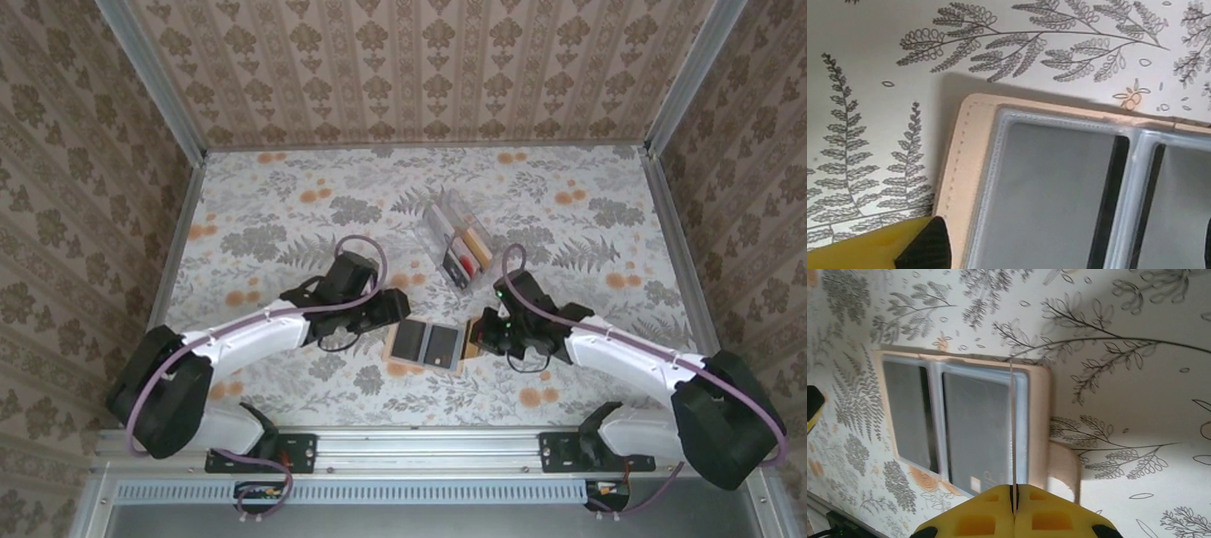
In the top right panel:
<question>Would the gripper still be short of the wallet @ [961, 189] after advancing 6 cm in the direction it points?</question>
<answer>No</answer>
<question>Is the tool tip left of the wallet @ [961, 189]?</question>
<answer>No</answer>
